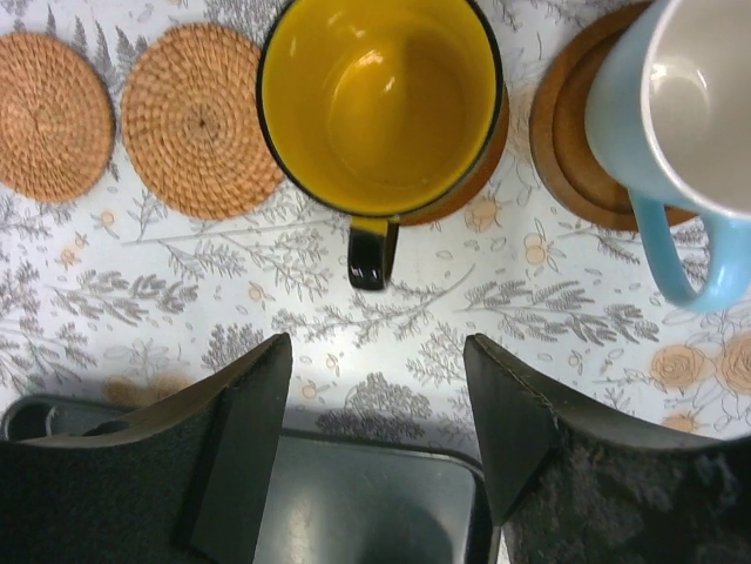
[request] If a pointer landed on the yellow cup at 379,96 when it was meant for the light blue cup at 669,102, which direction would correct it, left or right?
[reply] Right.
[request] If the picture were gradually cropped from its left side, which of the yellow cup at 379,96 or the light blue cup at 669,102 would survive longer?
[reply] The light blue cup.
